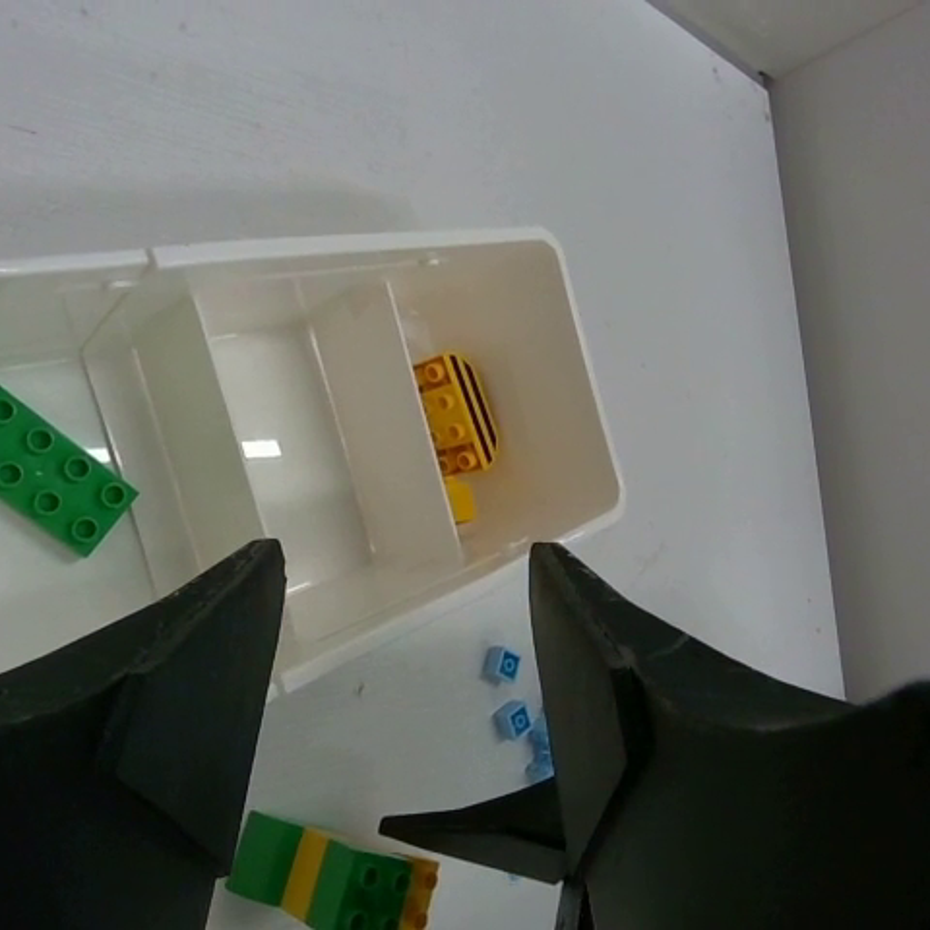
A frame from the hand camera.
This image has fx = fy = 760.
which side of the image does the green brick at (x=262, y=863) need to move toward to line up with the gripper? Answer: right
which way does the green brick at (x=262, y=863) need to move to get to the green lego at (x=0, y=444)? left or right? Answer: left
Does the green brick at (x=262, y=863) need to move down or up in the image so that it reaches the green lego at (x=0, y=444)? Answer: up
